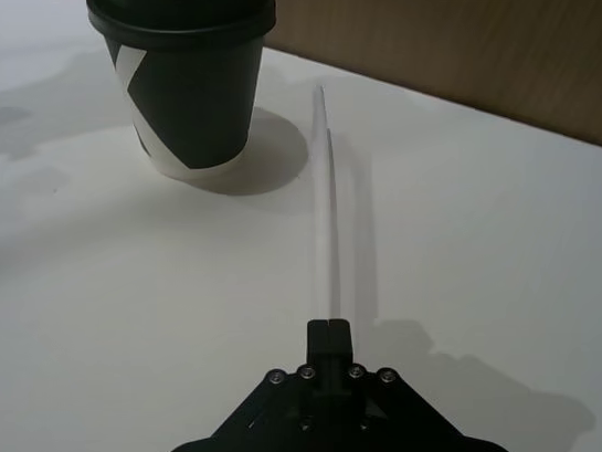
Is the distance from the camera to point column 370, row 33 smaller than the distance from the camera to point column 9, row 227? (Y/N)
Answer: N
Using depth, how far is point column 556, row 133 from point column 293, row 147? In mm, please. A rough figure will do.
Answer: 222 millimeters
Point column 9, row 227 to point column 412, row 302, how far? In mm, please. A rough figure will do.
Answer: 215 millimeters
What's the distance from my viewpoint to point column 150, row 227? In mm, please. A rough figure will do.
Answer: 238 millimeters
